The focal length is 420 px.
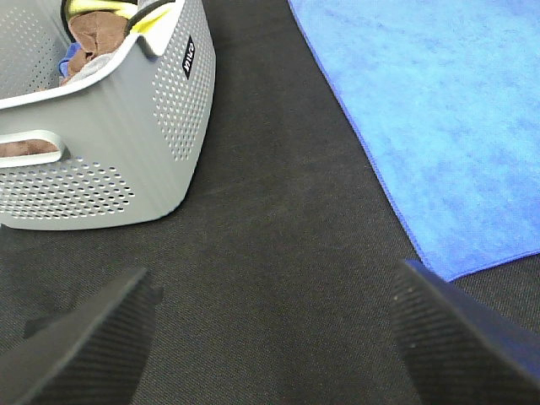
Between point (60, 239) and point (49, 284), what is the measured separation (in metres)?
0.06

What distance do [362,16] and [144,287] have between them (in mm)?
630

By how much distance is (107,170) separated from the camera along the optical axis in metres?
0.38

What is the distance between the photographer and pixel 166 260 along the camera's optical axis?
16.67 inches

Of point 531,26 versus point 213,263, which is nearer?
point 213,263

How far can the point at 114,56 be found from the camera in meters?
0.33

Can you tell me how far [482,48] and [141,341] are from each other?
1.921 ft

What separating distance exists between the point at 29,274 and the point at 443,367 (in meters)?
0.46

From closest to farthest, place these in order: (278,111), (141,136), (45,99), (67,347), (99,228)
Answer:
1. (67,347)
2. (45,99)
3. (141,136)
4. (99,228)
5. (278,111)

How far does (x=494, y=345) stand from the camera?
7.5 cm

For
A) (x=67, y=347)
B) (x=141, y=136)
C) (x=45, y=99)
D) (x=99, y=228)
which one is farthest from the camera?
(x=99, y=228)

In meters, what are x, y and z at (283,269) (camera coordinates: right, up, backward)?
(0.014, -0.081, -0.396)

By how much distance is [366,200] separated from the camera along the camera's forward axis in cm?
43.1

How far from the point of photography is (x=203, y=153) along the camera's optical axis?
512 mm

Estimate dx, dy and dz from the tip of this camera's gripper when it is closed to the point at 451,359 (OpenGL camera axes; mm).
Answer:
(38, -5, 33)

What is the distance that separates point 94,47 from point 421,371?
0.56 metres

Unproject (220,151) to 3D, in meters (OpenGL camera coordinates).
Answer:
(-0.059, 0.040, -0.511)

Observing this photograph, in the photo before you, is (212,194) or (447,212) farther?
(212,194)

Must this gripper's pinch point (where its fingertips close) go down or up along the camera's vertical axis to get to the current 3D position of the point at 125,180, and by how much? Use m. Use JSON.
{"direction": "up", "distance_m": 0.035}

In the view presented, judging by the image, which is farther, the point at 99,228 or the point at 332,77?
the point at 332,77

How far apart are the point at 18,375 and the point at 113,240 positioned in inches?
15.88

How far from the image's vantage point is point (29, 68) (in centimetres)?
54.9

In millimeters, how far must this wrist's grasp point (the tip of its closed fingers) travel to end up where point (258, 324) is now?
263

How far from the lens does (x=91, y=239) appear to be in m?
0.46

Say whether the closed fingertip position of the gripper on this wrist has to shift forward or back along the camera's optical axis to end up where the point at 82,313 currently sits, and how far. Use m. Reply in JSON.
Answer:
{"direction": "back", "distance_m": 0.030}

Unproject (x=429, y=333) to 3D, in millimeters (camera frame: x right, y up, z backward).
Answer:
(37, -35, -97)

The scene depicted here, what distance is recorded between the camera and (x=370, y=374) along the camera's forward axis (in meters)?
0.33
